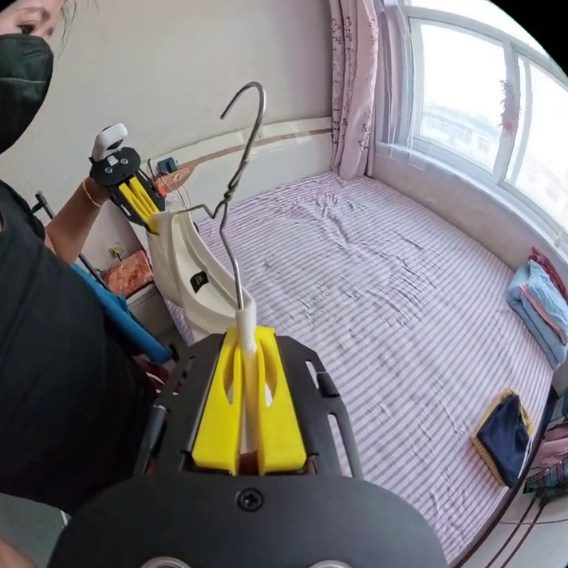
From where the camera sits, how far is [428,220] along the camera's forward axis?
1.485 m

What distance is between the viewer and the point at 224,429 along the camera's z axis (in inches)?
2.27

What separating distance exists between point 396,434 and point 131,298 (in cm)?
154.6

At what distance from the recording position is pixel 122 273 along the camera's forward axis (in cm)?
124.4

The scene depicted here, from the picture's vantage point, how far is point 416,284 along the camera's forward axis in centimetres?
107.0

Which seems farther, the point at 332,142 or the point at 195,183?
the point at 332,142

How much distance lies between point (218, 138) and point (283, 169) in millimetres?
579

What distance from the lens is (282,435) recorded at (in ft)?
0.191

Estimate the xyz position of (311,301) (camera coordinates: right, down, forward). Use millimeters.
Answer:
(130, 77, 1044)

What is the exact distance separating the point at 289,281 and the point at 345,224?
60.7cm

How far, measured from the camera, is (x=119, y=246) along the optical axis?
1352mm

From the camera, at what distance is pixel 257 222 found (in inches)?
59.15

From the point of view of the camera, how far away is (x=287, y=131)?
1.584 m

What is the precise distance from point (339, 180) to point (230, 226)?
106.5 cm

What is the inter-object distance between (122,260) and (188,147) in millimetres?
933

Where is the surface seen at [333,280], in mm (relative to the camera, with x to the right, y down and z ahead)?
(251, -22, 1121)

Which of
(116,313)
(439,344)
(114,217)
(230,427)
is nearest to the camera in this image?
(230,427)

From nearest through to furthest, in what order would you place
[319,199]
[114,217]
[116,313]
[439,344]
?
[116,313]
[439,344]
[114,217]
[319,199]

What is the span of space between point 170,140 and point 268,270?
109.4 cm

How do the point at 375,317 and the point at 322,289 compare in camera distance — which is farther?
the point at 322,289

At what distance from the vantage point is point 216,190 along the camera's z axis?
1.499 m

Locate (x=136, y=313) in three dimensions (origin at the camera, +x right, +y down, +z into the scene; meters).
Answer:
(-0.989, 0.170, 1.275)

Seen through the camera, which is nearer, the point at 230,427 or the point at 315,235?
the point at 230,427
